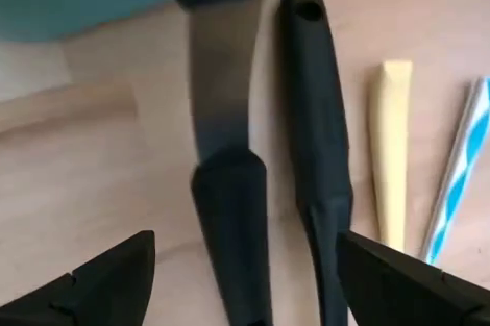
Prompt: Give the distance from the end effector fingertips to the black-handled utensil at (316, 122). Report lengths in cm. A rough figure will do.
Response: roughly 8 cm

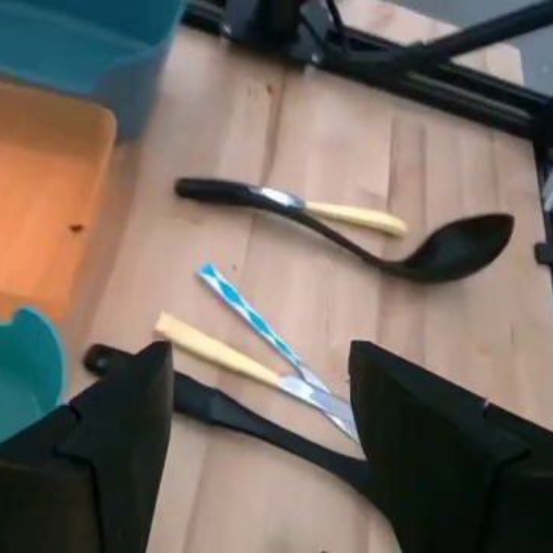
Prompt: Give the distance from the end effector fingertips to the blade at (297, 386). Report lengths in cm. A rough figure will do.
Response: roughly 32 cm

